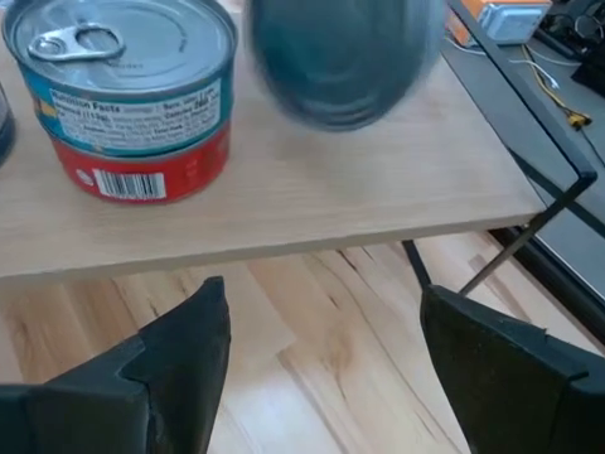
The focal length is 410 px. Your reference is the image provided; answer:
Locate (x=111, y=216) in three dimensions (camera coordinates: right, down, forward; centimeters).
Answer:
(-8.5, -0.5, 17.9)

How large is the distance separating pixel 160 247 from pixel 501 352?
0.141 meters

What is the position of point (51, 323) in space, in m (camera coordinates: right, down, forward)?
(-0.182, 0.070, 0.288)

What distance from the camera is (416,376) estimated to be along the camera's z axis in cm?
31.5

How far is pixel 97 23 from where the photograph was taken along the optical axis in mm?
157

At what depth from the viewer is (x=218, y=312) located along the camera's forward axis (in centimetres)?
9.1

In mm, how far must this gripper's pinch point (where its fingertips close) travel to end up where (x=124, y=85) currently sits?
101

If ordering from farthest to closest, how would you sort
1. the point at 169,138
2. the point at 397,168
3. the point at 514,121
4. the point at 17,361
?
the point at 514,121, the point at 17,361, the point at 397,168, the point at 169,138

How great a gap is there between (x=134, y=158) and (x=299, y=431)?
215 millimetres

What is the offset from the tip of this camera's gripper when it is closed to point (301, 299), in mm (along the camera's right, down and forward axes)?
(-8, 40, 227)

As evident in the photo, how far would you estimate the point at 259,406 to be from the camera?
28.2 centimetres

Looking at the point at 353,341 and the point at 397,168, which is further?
the point at 353,341

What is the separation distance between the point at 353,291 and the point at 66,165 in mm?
241

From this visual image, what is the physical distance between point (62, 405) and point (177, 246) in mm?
140

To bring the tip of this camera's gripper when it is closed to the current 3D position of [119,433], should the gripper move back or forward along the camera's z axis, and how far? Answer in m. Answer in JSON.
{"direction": "back", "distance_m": 0.058}

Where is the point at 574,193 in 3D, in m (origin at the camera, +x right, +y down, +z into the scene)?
(0.139, -0.017, 0.212)

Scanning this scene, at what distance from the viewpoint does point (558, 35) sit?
2.471 m

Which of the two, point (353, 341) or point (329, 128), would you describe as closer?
point (329, 128)

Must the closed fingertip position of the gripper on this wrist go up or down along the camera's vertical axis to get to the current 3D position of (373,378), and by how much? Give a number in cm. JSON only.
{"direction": "down", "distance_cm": 9.5}

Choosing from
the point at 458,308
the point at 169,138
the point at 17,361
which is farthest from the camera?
the point at 17,361

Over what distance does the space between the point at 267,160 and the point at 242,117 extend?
35 mm

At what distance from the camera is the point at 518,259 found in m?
0.394

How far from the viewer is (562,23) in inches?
96.58

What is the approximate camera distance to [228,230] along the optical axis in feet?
0.617

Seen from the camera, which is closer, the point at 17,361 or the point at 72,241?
the point at 72,241

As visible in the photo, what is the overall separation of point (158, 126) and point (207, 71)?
2.8 cm

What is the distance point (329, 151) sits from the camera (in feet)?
0.755
